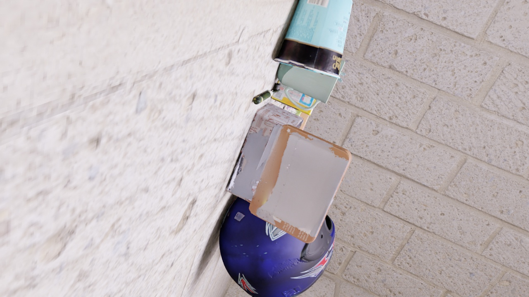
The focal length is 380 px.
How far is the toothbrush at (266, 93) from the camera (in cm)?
66.8
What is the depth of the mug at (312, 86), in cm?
71.0
